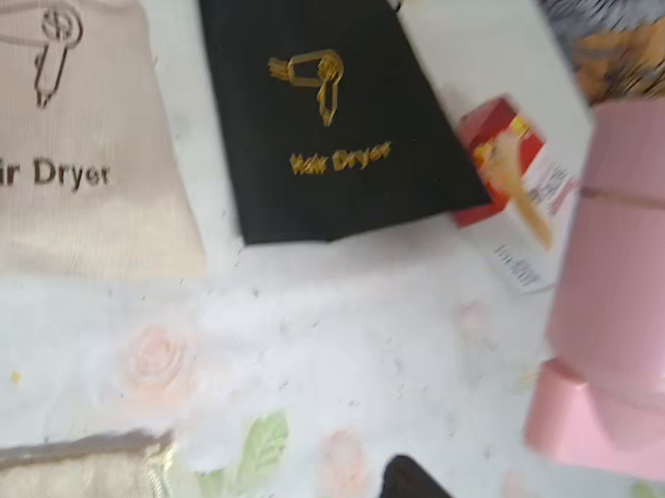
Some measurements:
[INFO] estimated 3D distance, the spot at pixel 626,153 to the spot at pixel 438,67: 35.6 centimeters
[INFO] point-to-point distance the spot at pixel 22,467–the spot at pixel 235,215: 21.1 centimeters
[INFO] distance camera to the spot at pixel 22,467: 24.3 centimeters
